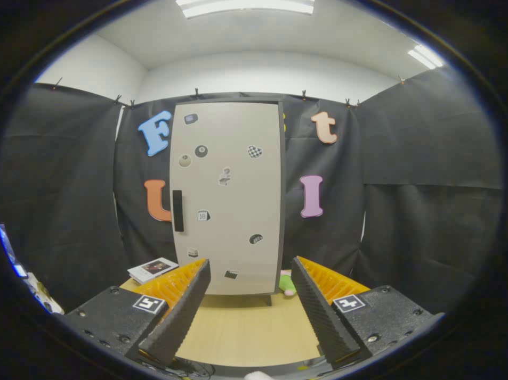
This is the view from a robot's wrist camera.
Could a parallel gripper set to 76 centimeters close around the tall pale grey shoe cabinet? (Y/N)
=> Y
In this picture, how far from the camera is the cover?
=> approx. 72 centimeters
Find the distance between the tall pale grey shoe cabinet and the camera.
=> approx. 55 centimeters
